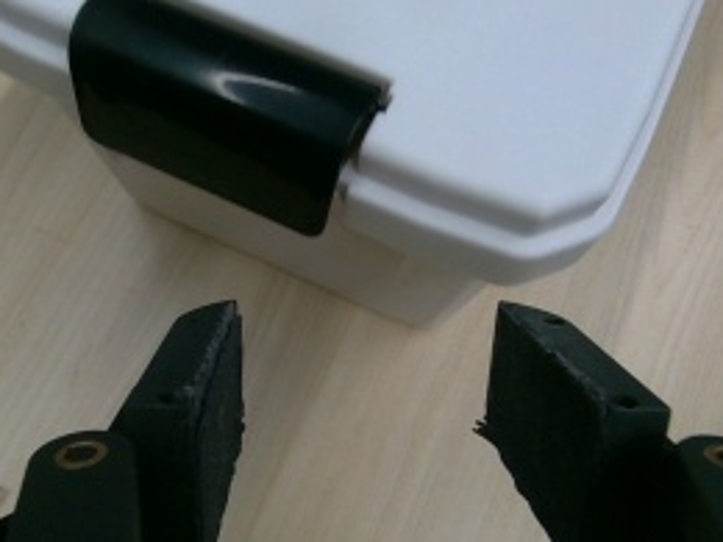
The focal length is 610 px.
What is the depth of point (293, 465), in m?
0.249
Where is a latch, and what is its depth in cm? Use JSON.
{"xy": [226, 104], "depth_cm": 13.0}
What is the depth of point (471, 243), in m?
0.131
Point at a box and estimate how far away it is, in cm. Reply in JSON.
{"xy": [501, 101], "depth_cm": 12.9}
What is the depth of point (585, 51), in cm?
13.3
